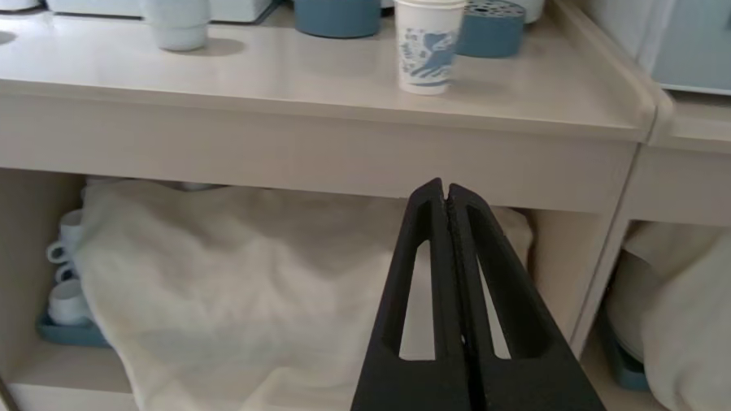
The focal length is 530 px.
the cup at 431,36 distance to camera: 50.8 cm
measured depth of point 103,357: 87.1 cm
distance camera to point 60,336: 88.9 cm
